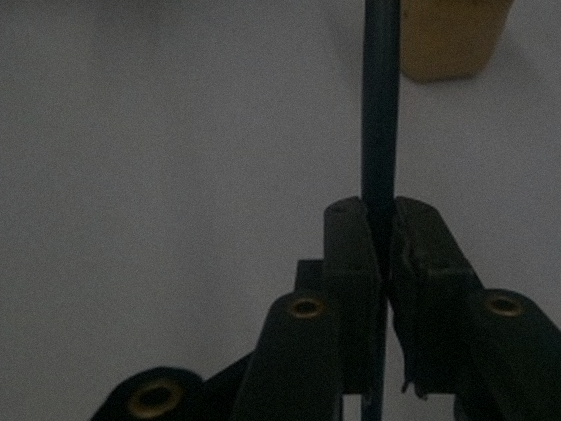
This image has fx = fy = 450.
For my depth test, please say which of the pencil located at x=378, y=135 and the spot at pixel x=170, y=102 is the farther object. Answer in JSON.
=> {"result": "spot at pixel x=170, y=102"}
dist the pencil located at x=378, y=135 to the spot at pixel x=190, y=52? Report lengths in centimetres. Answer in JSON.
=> {"result_cm": 23.3}
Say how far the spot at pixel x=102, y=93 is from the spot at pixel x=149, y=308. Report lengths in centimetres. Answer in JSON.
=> {"result_cm": 13.6}
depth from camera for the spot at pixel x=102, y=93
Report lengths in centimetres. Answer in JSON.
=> {"result_cm": 26.6}
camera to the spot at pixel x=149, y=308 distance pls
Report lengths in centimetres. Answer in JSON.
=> {"result_cm": 19.6}
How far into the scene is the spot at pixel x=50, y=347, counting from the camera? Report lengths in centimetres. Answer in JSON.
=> {"result_cm": 18.9}
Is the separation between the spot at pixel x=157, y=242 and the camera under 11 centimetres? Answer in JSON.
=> {"result": false}
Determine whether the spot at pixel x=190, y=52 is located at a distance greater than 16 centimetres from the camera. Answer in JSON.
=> {"result": true}
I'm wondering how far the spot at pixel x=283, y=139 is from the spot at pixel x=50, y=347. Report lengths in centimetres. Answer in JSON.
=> {"result_cm": 14.2}
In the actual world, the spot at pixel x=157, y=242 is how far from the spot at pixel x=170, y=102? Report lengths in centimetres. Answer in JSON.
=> {"result_cm": 9.1}
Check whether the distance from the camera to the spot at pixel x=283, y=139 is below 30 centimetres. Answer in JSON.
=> {"result": true}
